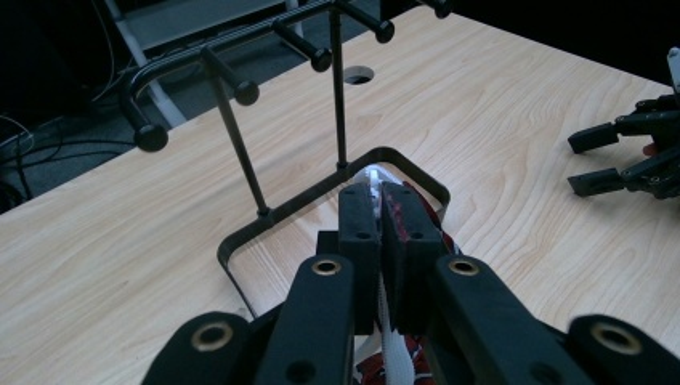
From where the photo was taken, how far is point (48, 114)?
1.400m

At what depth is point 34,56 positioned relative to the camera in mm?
1200

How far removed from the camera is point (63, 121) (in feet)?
5.141

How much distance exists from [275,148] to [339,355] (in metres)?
0.379

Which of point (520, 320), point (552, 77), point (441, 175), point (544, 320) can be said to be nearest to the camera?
point (520, 320)

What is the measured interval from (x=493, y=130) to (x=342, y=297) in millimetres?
400

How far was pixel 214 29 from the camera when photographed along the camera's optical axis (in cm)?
191.7

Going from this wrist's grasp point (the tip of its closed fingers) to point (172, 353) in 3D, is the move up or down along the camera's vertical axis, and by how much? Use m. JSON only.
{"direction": "down", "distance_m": 0.017}

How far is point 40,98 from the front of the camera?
4.413 feet

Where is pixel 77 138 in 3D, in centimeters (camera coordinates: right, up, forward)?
(-112.5, 23.2, 147.9)

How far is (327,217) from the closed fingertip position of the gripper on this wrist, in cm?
22.2

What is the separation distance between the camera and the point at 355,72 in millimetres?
524

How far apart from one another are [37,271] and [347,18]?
205.5cm

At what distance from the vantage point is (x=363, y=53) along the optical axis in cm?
53.9

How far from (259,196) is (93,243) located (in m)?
0.189

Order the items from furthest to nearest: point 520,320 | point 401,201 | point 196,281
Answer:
point 196,281
point 401,201
point 520,320

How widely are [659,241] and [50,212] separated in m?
0.597

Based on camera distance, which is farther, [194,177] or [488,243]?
[194,177]

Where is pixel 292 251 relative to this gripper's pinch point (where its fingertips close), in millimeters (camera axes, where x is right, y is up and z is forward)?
(-52, -45, 199)

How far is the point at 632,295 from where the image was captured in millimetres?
274

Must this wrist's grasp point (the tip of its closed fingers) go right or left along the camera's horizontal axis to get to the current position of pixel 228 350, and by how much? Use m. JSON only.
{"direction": "left", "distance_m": 0.027}

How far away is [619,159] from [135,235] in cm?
50.8

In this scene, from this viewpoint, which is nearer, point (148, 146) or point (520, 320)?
point (520, 320)

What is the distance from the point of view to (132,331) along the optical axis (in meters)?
0.285

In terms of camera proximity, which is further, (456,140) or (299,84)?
(299,84)

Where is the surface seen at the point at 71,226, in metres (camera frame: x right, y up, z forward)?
(-0.278, -0.035, 0.357)

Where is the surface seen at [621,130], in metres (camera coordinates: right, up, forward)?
(0.279, 0.062, 0.342)
